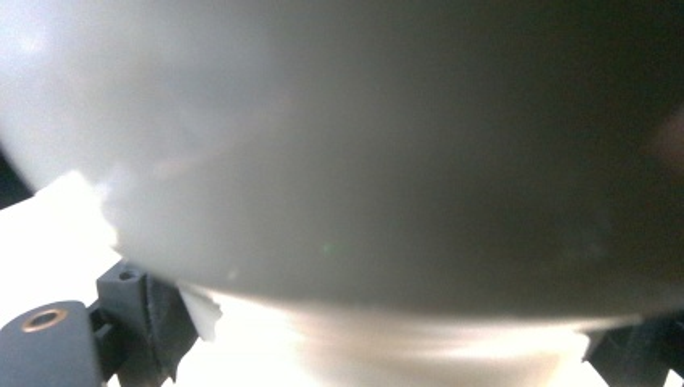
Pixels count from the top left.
Q1. Pick the nearer of the point at column 87, row 249 and the point at column 129, row 305.
A1. The point at column 129, row 305

Q2. How far do you reckon the point at column 139, row 326 is from the point at column 87, row 249?
A2. 43.3 cm

Q3. The point at column 65, row 236 and the point at column 139, row 326: which one is nearer to the camera?
A3. The point at column 139, row 326

Q4. What's the z-distance of the point at column 68, row 236 from the camera?
A4. 43.3 cm

